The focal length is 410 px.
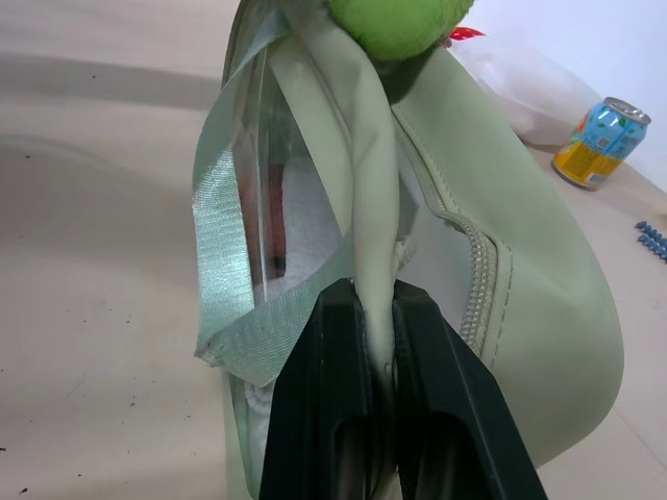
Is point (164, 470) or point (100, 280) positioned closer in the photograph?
point (164, 470)

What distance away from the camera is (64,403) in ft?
0.598

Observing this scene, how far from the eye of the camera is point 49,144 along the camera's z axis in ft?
0.955

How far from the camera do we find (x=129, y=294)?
0.228m

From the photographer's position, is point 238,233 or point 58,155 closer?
point 238,233

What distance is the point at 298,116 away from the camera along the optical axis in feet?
0.467

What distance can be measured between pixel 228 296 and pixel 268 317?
0.056 metres

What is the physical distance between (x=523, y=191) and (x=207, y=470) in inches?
6.69

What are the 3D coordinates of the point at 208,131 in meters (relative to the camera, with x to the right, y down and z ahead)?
(-0.055, -0.055, 0.188)

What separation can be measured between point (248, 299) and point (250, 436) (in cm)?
7.1

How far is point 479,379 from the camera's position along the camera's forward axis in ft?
0.212

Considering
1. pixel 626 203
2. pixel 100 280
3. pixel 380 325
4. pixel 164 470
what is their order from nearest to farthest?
pixel 380 325 < pixel 164 470 < pixel 100 280 < pixel 626 203

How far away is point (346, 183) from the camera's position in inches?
4.75

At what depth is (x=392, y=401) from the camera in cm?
6.9

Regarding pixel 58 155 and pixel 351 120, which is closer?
pixel 351 120

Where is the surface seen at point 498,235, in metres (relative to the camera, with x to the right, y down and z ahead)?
(0.043, -0.004, 0.104)

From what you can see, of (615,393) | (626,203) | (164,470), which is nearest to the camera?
(615,393)

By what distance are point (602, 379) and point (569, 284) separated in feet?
0.075

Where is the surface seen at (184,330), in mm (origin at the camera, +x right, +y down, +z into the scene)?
(-78, 43, 222)

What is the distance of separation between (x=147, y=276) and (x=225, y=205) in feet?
0.277

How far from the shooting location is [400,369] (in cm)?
6.8

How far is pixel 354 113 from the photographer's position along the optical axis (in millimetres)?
116

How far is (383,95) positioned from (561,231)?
0.060 metres
